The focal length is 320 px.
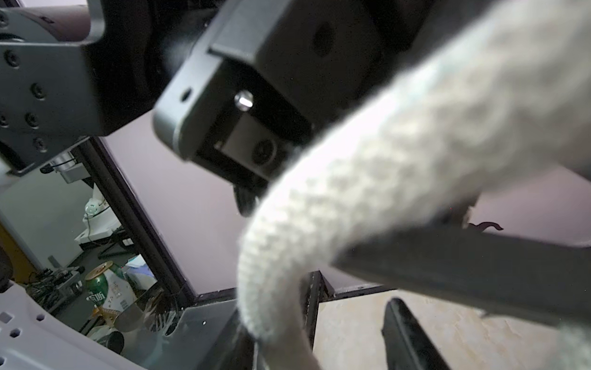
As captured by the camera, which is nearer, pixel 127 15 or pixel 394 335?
pixel 394 335

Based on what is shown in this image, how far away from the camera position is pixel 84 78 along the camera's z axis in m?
0.12

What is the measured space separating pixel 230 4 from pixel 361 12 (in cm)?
2.8

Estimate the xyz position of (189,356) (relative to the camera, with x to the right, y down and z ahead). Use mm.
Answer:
(-177, 266, 603)

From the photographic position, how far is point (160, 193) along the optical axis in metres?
0.62

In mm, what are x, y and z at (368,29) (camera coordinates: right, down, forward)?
(16, -33, 67)

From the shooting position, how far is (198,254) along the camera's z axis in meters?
0.68

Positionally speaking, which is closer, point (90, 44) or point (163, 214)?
point (90, 44)

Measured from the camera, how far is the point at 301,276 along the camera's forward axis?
2.56 inches

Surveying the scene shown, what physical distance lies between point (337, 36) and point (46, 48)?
0.12 m

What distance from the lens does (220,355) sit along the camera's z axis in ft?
0.26

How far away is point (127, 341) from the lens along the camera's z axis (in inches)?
27.67

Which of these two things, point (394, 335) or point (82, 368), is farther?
point (82, 368)

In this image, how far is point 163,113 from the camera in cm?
6.3

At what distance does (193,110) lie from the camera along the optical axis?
60 millimetres

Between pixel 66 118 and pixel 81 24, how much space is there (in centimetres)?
3.5

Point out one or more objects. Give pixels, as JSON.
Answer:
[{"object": "handle strap", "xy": [285, 352]}]
